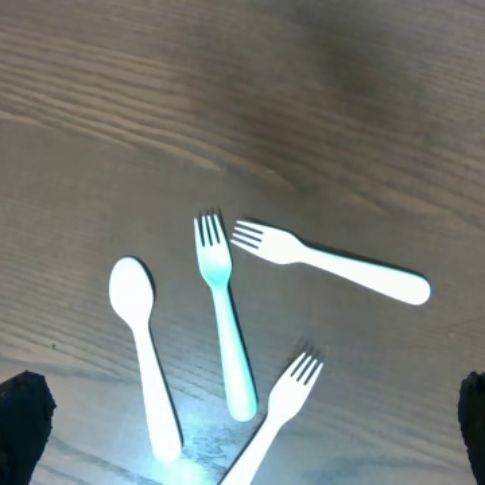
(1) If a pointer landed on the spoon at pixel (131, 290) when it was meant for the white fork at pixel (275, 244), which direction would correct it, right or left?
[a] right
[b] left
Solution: a
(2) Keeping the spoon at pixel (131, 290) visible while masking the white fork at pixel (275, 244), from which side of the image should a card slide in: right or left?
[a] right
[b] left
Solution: a
